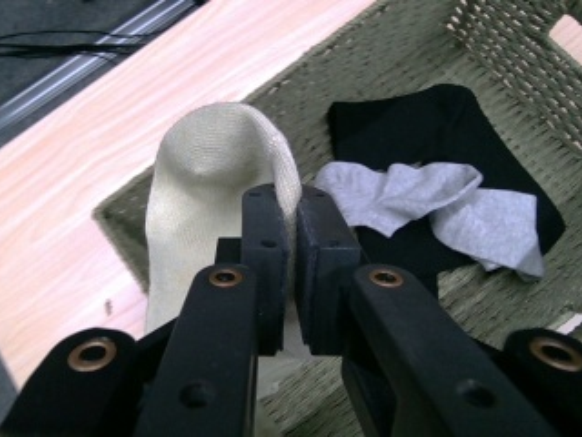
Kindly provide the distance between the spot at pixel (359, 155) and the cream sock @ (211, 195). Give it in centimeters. About 25.9 cm
